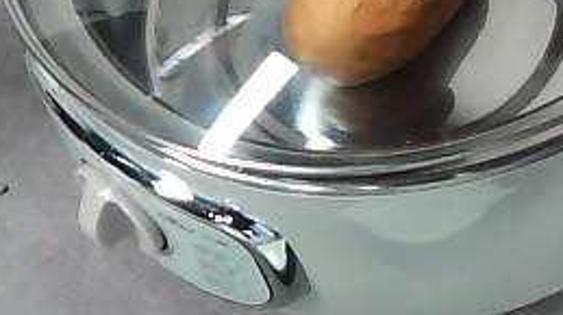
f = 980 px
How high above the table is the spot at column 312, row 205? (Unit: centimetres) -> roughly 12.7 cm
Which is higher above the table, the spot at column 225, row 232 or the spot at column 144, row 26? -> the spot at column 225, row 232
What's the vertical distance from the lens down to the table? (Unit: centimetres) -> roughly 37.0 cm
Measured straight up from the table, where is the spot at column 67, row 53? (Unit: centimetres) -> roughly 12.9 cm
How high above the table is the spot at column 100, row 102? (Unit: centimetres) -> roughly 13.0 cm
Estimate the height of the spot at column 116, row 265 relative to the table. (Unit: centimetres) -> roughly 0.0 cm
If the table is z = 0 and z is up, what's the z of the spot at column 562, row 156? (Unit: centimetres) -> roughly 13.1 cm
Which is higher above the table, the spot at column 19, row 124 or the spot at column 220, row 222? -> the spot at column 220, row 222
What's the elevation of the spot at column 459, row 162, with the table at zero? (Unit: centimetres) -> roughly 13.6 cm
